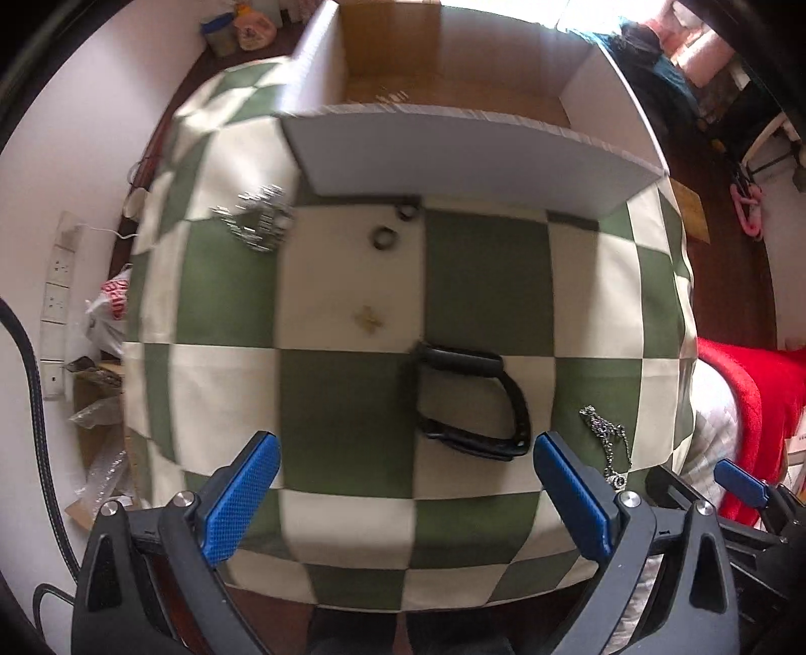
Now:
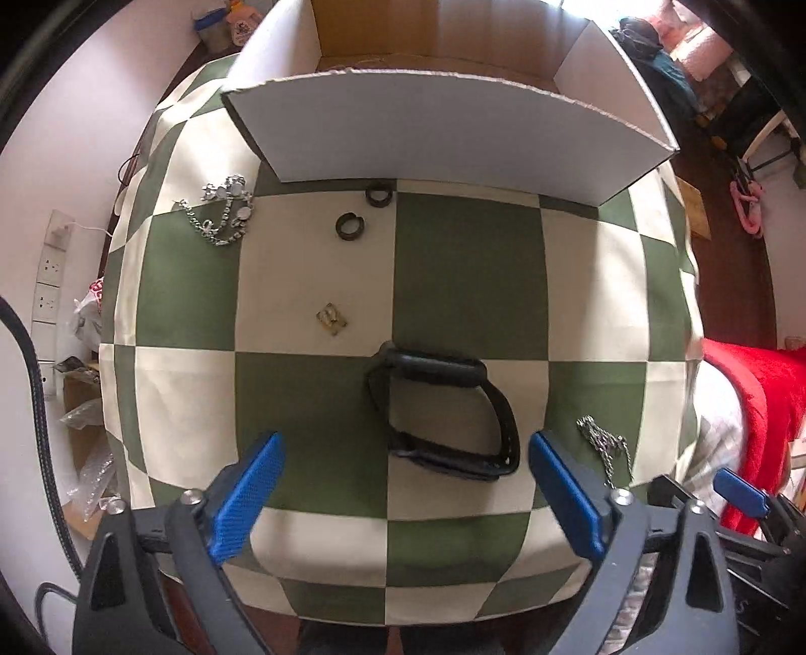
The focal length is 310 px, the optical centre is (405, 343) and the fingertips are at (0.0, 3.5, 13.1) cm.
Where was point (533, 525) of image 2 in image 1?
[543, 505]
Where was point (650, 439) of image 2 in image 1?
[646, 428]
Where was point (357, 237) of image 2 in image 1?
[390, 248]
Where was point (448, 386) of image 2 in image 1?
[471, 376]
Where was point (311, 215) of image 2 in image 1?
[347, 227]
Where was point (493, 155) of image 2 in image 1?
[508, 179]
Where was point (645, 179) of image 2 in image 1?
[642, 193]
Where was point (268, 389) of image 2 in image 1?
[309, 382]
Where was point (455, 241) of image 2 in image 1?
[474, 252]
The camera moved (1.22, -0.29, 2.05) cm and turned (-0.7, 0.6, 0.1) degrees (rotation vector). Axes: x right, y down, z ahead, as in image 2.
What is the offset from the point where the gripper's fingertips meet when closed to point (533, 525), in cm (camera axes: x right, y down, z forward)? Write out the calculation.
In image 1: (543, 505)
Lens distortion: too large to triangulate
Depth ≈ 13.8 cm
Right of the camera ≈ 7.1 cm
Down from the camera ≈ 10.0 cm
From the fingertips = (right, down, depth) - fingertips = (7.1, 10.0, 13.8) - (0.0, 3.5, 13.1) = (7.1, 6.5, 0.7) cm
Between the fingers? no
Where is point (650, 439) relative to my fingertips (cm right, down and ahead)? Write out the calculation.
In image 1: (646, 428)
Lens distortion: too large to triangulate
Depth ≈ 14.3 cm
Right of the camera ≈ 15.5 cm
Down from the camera ≈ 6.1 cm
From the fingertips = (right, down, depth) - fingertips = (15.5, 6.1, 14.3) - (0.0, 3.5, 13.1) = (15.5, 2.6, 1.2) cm
Between the fingers? no
